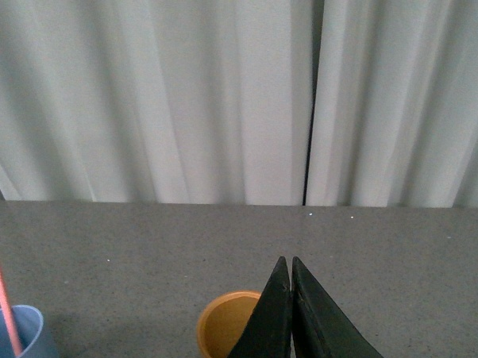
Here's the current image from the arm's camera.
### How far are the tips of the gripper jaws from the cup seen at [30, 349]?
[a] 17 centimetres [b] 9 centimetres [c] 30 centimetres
c

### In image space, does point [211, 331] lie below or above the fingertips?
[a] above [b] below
b

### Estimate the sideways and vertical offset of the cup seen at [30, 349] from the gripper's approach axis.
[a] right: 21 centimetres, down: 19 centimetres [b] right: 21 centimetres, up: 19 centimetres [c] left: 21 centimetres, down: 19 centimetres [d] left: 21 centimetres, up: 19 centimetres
c

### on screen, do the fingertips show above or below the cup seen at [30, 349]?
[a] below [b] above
b

